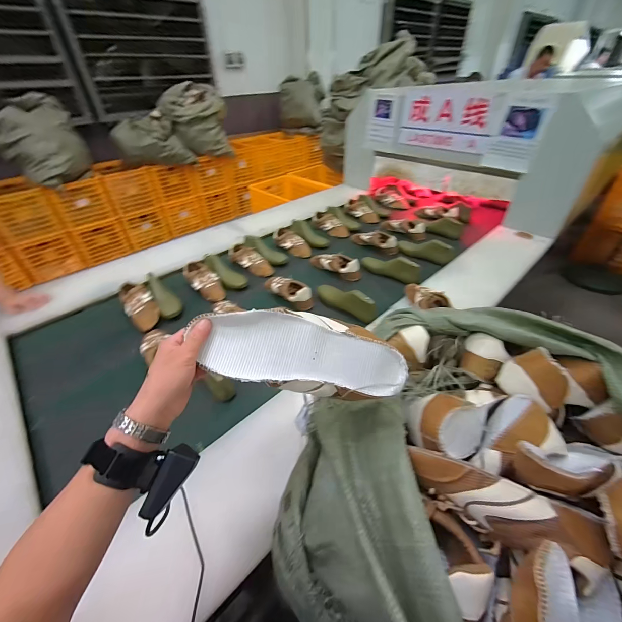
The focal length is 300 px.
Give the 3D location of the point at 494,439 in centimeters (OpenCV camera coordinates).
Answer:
(26.3, 18.4, 42.5)

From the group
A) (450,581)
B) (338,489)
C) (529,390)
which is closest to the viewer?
(450,581)

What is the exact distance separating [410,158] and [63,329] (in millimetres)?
1848

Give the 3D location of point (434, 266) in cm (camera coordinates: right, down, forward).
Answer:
(54.1, -19.5, 129.6)

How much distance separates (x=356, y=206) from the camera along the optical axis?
5.741 ft

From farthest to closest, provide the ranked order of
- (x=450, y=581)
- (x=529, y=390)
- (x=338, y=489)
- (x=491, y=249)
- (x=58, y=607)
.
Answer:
(x=491, y=249) → (x=529, y=390) → (x=338, y=489) → (x=450, y=581) → (x=58, y=607)

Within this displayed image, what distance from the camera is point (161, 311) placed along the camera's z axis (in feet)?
3.519

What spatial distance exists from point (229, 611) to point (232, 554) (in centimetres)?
60.6

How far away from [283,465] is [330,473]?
0.838 ft

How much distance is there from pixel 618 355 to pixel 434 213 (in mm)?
1415

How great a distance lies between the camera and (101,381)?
0.868 m

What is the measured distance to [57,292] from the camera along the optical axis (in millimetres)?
1137

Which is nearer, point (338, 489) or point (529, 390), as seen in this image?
point (338, 489)

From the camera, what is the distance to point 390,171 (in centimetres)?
184.1

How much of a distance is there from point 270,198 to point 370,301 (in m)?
1.647

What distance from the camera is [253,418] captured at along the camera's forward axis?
2.384 ft

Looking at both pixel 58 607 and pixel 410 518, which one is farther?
pixel 410 518

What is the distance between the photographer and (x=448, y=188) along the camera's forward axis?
5.406 ft

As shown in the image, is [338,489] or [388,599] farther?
[338,489]

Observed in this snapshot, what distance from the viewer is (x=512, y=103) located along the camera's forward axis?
4.154 ft

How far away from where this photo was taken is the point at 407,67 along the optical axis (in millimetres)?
2070

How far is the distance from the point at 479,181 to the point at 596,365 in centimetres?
132.3

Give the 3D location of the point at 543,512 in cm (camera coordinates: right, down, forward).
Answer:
(26.8, 23.2, 34.1)
